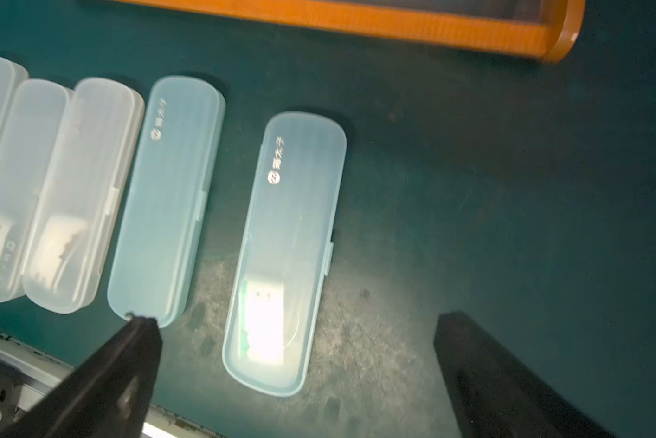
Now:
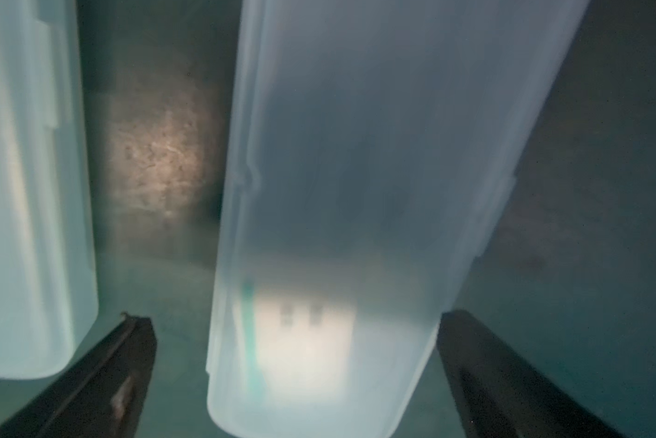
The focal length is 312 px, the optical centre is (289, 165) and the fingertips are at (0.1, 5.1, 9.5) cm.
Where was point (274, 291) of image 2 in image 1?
[253, 282]
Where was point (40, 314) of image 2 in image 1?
[173, 285]
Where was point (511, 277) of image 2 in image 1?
[355, 303]
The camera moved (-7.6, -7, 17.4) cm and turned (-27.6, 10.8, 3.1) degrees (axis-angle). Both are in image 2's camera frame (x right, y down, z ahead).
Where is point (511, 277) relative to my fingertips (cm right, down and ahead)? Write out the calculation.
In image 1: (355, 303)
Lens distortion: small
Without the rotation = (355, 303) rotated by (27.6, -10.8, -3.1) degrees = (294, 141)
Shift in x = 294 - 511 = -217 px
Pixels from centre = 294 - 289 = 5 px
Depth = (focal length * move right - pixels from centre * move ahead) / shift = (312 * (-7.6) - 5 * 17.4) / (-217) = (-2371.2 - 87) / (-217) = -2458.2 / (-217) = 11.3 cm
Right of the camera ≈ 8.0 cm
Down from the camera ≈ 3.8 cm
From the fingertips = (right, down, depth) - fingertips = (8.0, 3.8, 11.3) - (0.1, 5.1, 9.5) = (7.9, -1.3, 1.8) cm
Between the fingers? no
